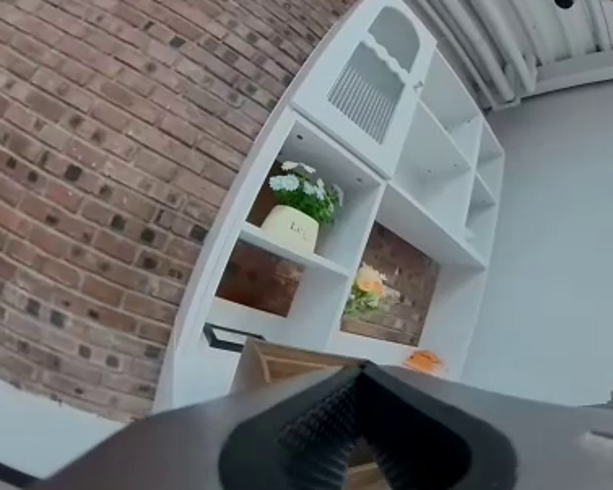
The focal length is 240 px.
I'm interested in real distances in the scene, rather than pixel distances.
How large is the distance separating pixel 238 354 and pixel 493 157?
140.8cm

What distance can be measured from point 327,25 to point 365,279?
1.042m

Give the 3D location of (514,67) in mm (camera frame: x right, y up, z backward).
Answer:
(1186, 1104, -945)

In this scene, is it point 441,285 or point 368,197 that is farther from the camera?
point 441,285

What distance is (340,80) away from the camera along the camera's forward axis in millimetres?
505

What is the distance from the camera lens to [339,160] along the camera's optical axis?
0.558 meters

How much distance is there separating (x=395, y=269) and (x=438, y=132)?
61.0 centimetres

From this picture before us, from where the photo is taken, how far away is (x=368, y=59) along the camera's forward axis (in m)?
0.541

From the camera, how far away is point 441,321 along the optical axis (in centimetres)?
97.6

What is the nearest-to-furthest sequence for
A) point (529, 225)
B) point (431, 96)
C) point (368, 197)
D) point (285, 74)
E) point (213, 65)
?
1. point (368, 197)
2. point (213, 65)
3. point (285, 74)
4. point (431, 96)
5. point (529, 225)

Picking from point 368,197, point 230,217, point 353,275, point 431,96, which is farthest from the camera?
point 431,96

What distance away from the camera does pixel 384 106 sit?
57.0cm

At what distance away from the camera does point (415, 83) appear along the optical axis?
23.99 inches

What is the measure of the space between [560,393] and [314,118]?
1.397 m

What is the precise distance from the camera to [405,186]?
37.22 inches

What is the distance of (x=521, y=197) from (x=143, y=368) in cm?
189.1

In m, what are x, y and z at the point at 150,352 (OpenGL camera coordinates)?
(-0.452, -0.296, -0.634)

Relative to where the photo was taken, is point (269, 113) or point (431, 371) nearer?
point (269, 113)

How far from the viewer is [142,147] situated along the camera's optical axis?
2.002ft

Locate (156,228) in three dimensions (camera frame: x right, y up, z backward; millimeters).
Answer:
(-408, 44, -644)

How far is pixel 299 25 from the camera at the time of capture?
2.569 ft

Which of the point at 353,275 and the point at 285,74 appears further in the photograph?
the point at 285,74

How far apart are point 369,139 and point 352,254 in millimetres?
281
